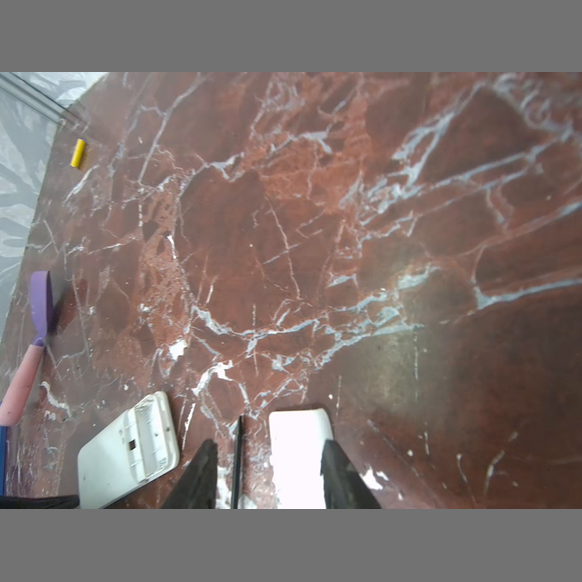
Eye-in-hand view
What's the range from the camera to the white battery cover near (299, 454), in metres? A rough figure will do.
I'd say 0.14 meters.
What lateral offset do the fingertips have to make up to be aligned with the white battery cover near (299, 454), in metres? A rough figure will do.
0.02 meters right, more or less.
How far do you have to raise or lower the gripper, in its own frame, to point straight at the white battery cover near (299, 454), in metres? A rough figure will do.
Moving 0.04 meters down aligns it.
